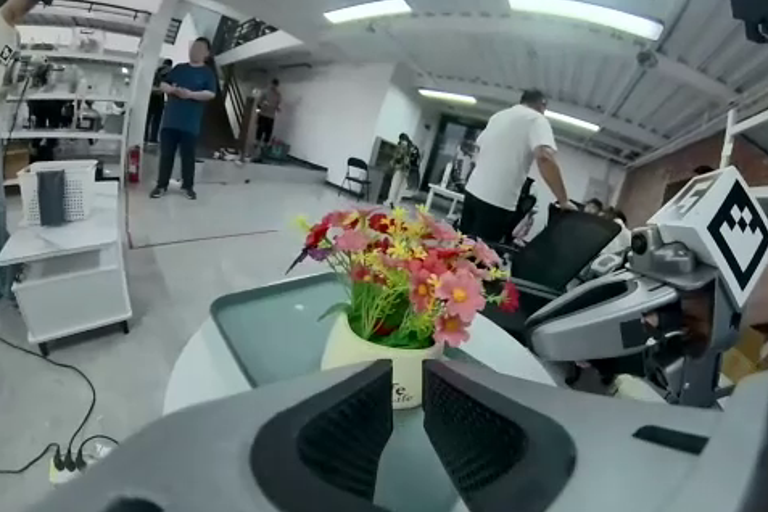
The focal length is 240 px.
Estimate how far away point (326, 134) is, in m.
4.702
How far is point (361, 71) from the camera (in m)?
4.196
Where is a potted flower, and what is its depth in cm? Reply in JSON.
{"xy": [421, 280], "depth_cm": 15.9}
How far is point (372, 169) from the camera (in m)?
4.553
